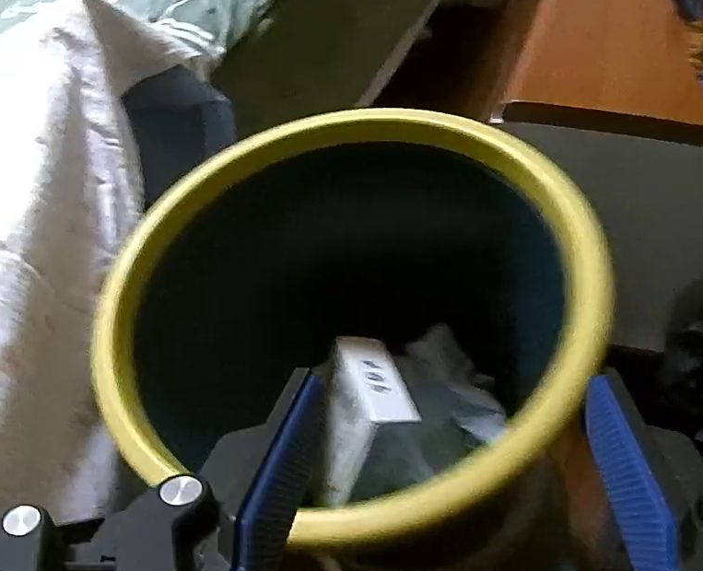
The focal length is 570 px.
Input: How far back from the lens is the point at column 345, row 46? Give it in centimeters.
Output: 109.2 centimeters
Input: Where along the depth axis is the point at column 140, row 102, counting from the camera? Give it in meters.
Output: 0.507 meters
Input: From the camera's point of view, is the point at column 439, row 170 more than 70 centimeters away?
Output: no
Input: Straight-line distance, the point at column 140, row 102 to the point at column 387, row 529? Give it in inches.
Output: 18.6 inches
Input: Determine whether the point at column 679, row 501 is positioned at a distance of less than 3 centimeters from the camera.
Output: no
